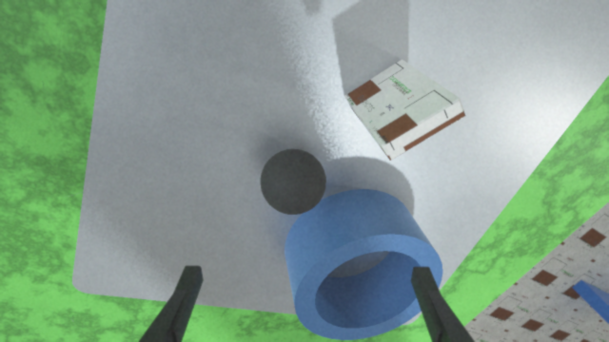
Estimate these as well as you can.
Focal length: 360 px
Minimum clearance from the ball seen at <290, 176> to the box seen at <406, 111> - 3.4 cm
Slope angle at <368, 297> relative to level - 90°
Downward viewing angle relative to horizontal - 56°
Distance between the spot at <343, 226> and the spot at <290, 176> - 5.3 cm
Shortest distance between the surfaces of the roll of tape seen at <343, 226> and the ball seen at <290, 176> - 1.9 cm
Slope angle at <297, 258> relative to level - 90°
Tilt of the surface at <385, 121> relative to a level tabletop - 90°
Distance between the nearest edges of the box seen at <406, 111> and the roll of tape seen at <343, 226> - 6.1 cm
